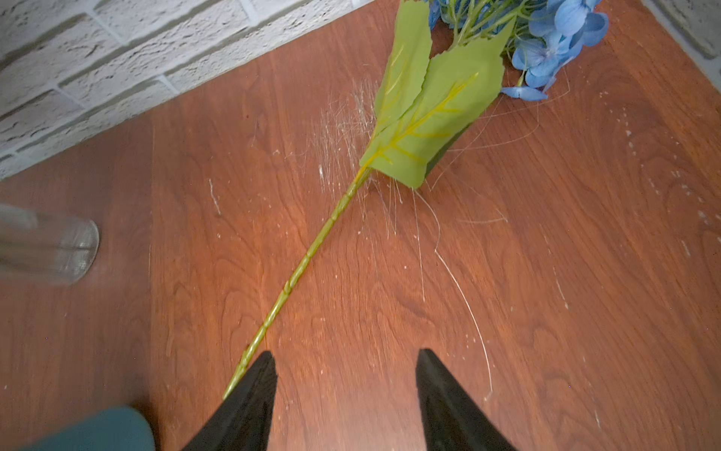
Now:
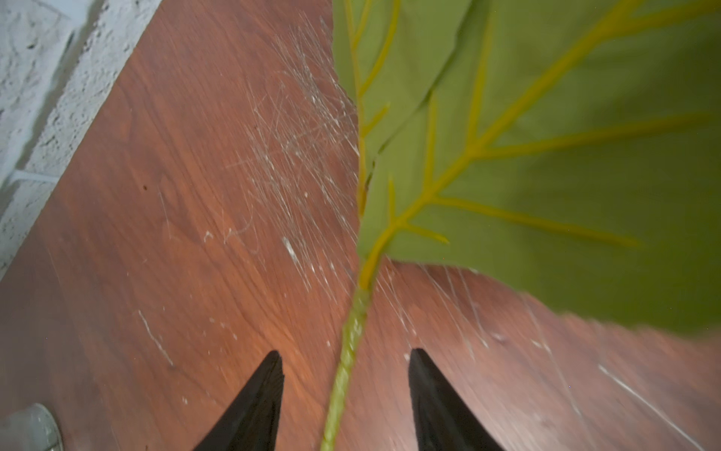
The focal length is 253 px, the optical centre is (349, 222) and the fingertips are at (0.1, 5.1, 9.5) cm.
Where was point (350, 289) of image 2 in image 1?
[343, 196]
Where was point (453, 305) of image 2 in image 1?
[387, 214]
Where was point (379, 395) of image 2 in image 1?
[339, 248]
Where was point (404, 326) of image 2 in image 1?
[363, 218]
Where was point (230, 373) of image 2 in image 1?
[257, 224]
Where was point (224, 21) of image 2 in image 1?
[330, 60]
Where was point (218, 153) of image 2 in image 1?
[301, 115]
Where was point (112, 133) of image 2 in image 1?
[238, 82]
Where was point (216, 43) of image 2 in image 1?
[321, 67]
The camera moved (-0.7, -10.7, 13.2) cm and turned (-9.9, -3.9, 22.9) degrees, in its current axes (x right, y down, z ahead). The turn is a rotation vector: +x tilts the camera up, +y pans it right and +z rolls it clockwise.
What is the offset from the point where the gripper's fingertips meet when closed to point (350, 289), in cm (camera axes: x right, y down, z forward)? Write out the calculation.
Same point in image 1: (343, 196)
Lens distortion: small
Corrected for the turn = (343, 196) rotated by (9.9, 3.9, -22.9) degrees = (341, 153)
Shift in y = 153 - 289 = -136 px
Pixels from centre = 153 - 222 = -69 px
Depth = (focal length * move down - pixels from centre * move ahead) / shift = (253 * (-10.7) - (-69) * 13.2) / (-136) = (-2707.1 - (-910.8)) / (-136) = -1796.3 / (-136) = 13.2 cm
Right of the camera ~ 0.1 cm
Down from the camera ~ 3.3 cm
Offset = (right, down, depth) - fingertips = (0.1, 3.3, 13.2) - (0.1, 5.1, 9.5) = (0.0, -1.8, 3.7) cm
Would the fingertips close on that exact spot? no
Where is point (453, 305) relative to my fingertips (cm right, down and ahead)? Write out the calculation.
Same point in image 1: (387, 214)
Lens distortion: small
Corrected for the turn = (387, 214) rotated by (9.9, 3.9, -22.9) degrees = (390, 152)
Shift in y = 152 - 305 = -153 px
Pixels from centre = 152 - 222 = -70 px
Depth = (focal length * move down - pixels from centre * move ahead) / shift = (253 * (-10.7) - (-70) * 13.2) / (-153) = (-2707.1 - (-924)) / (-153) = -1783.1 / (-153) = 11.7 cm
Right of the camera ~ 4.9 cm
Down from the camera ~ 3.6 cm
Offset = (right, down, depth) - fingertips = (4.9, 3.6, 11.7) - (0.1, 5.1, 9.5) = (4.8, -1.5, 2.2) cm
Would the fingertips close on that exact spot? no
